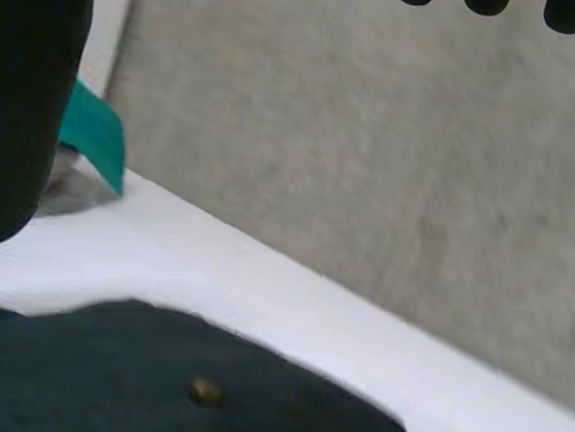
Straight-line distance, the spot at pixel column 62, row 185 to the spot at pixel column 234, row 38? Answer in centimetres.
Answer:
Around 31.5cm.
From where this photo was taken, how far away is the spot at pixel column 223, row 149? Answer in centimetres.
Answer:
About 78.5cm.
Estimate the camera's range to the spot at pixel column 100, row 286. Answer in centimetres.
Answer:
Roughly 45.9cm.
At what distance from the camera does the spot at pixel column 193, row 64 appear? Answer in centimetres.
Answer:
About 81.5cm from the camera.
